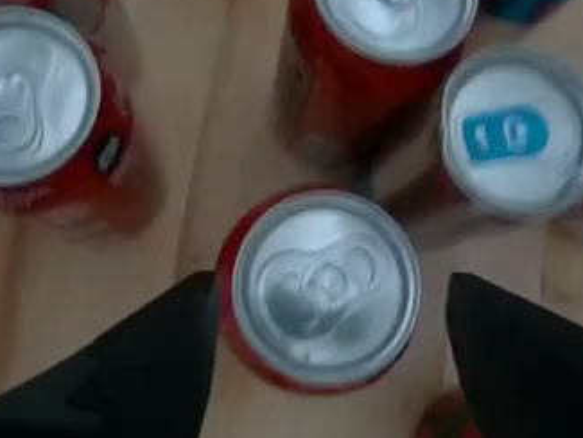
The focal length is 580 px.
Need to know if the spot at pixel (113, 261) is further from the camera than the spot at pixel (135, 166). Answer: Yes
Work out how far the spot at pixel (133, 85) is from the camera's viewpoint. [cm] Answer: Roughly 29.4 cm
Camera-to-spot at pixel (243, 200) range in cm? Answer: Roughly 29.1 cm
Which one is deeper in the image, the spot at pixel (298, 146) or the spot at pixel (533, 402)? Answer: The spot at pixel (298, 146)
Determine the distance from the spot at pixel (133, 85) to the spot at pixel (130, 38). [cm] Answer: Roughly 2.5 cm
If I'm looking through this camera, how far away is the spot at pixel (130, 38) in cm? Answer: Roughly 29.7 cm
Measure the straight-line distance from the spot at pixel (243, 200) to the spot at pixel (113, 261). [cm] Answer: Roughly 6.9 cm
